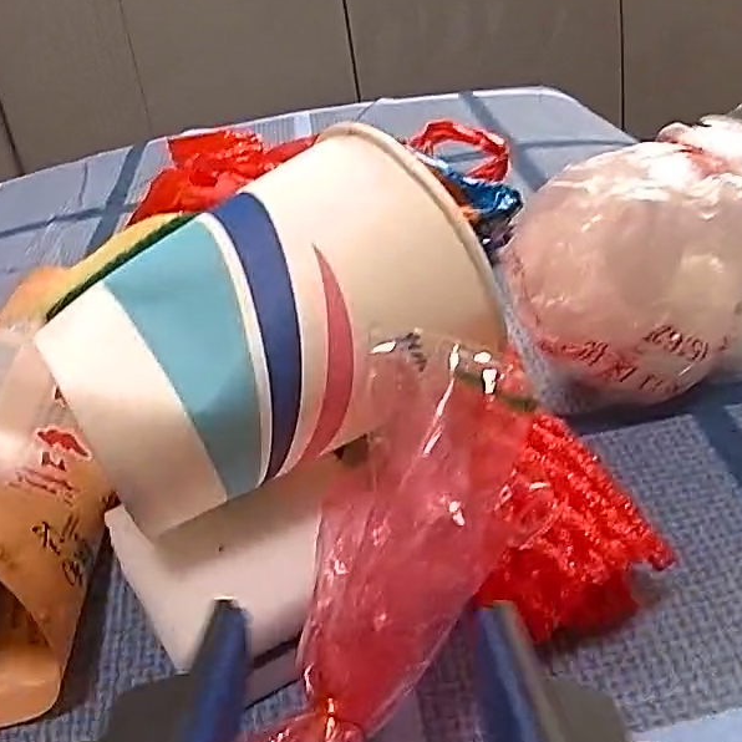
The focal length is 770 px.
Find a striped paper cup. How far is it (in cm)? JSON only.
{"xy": [204, 365], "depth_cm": 14.1}
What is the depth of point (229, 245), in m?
0.152
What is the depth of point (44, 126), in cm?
140.9
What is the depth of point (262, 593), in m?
0.153
